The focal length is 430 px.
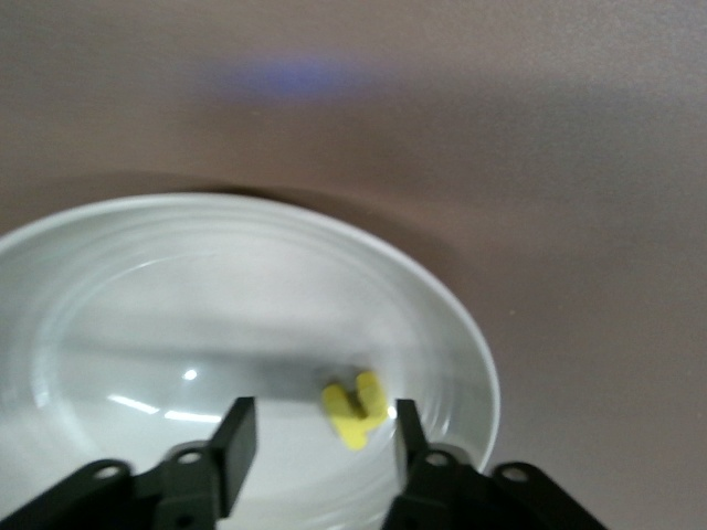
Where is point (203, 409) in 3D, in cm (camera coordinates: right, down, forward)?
(-6.2, 5.8, 17.4)

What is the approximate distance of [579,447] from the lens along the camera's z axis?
20.7 centimetres

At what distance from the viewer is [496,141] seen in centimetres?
13.3

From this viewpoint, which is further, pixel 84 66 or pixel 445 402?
pixel 445 402

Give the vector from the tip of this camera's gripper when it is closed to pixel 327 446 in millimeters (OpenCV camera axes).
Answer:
(-2, 20, 25)

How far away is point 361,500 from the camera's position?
200mm

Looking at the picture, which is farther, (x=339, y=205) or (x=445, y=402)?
(x=445, y=402)

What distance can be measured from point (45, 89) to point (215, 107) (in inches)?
1.80

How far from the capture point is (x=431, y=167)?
5.34 inches

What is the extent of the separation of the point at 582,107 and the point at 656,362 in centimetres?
12.1

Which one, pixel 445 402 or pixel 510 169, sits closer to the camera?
pixel 510 169

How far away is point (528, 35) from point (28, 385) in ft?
0.679

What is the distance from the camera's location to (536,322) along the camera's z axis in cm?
16.9

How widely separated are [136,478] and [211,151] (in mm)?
94

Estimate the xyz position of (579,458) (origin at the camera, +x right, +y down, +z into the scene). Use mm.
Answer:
(111, 96, 211)

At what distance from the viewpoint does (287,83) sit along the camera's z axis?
12.1 cm

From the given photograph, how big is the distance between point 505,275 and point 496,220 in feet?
0.076

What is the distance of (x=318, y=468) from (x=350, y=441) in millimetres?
36

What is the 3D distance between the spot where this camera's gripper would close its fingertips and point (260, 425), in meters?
0.035

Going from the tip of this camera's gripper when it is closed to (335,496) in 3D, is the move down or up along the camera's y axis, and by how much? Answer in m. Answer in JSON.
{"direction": "down", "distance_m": 0.049}

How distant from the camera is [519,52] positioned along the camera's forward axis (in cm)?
12.1

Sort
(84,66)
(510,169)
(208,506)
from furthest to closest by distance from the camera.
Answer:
(510,169)
(84,66)
(208,506)

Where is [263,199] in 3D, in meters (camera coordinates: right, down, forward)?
(-0.030, -0.022, 0.137)

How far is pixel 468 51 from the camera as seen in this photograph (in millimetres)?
120

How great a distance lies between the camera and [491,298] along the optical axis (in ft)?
0.530

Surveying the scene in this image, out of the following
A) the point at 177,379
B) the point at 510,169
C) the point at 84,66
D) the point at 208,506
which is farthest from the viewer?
the point at 177,379

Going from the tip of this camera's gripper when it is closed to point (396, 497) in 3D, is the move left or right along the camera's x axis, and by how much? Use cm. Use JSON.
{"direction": "right", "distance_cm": 2.0}
